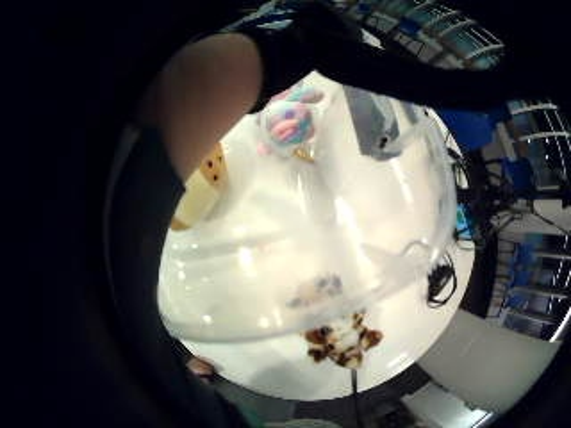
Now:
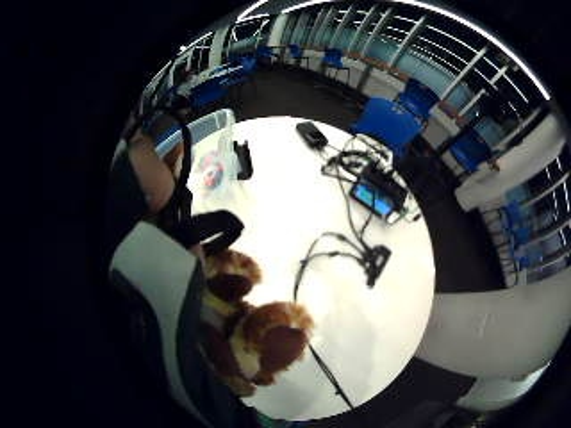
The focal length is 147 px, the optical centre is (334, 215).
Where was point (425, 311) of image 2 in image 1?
[444, 320]
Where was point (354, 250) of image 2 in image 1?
[429, 264]
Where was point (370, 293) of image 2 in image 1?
[424, 304]
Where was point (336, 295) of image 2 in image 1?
[402, 304]
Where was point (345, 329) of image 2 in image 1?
[395, 332]
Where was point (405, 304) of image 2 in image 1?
[439, 315]
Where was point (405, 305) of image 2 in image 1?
[438, 317]
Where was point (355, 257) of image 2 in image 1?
[429, 272]
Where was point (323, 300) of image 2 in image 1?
[391, 308]
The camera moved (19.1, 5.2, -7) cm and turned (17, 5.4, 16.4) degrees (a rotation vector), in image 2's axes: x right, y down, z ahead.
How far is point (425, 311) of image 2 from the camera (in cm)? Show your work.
Match in image 1: (444, 320)
Lens distortion: too large to triangulate
Depth ≈ 31.2 cm
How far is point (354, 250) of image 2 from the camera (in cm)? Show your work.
Match in image 1: (429, 264)
Lens distortion: too large to triangulate
Depth ≈ 34.4 cm
